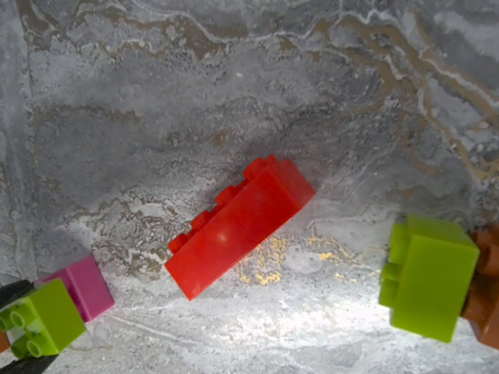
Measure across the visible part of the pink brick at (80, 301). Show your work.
Physical span ≈ 3.1 cm
Opposite edges: (64, 268), (89, 320)
Span in the image = √((89 - 64)² + (320 - 268)²) = 58 px
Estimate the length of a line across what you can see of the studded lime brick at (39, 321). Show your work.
Physical span ≈ 3.2 cm
Opposite edges: (25, 296), (58, 353)
Span in the image = √((58 - 25)² + (353 - 296)²) = 66 px
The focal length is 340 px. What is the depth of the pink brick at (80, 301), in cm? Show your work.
Distance = focal length · physical span / span in the image = 340 · 3.1 / 58 = 18.2 cm
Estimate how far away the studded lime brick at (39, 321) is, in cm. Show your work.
Distance = focal length · physical span / span in the image = 340 · 3.2 / 66 = 16.5 cm
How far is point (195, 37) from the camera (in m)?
0.154
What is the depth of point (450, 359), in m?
0.146
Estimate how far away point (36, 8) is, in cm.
18.2
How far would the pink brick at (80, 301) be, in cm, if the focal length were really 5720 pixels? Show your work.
Distance = focal length · physical span / span in the image = 5720 · 3.1 / 58 = 305.7 cm
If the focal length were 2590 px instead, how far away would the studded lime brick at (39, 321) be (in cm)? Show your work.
Distance = focal length · physical span / span in the image = 2590 · 3.2 / 66 = 125.6 cm
